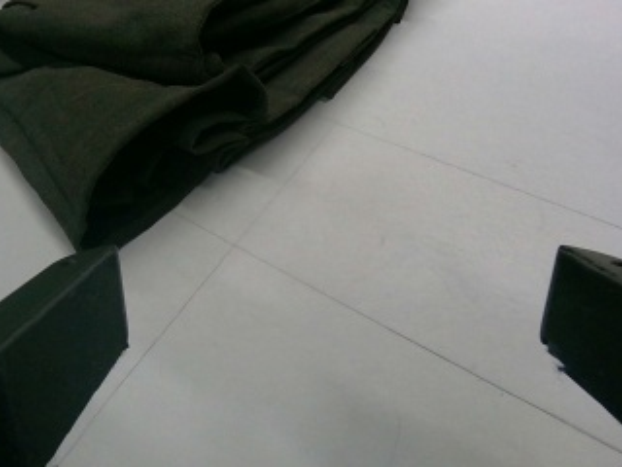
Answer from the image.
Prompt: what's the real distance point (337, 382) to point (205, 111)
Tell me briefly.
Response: Best guess: 12.5 centimetres.

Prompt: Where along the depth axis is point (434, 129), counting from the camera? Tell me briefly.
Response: Estimated at 23.0 centimetres.

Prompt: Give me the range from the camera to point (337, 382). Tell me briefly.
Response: It's roughly 15.9 centimetres from the lens.

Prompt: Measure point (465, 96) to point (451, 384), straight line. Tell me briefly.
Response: 16.3 centimetres

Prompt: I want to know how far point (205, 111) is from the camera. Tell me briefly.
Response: Roughly 18.3 centimetres from the viewpoint.

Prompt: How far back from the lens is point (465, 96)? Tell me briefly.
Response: Approximately 24.3 centimetres.

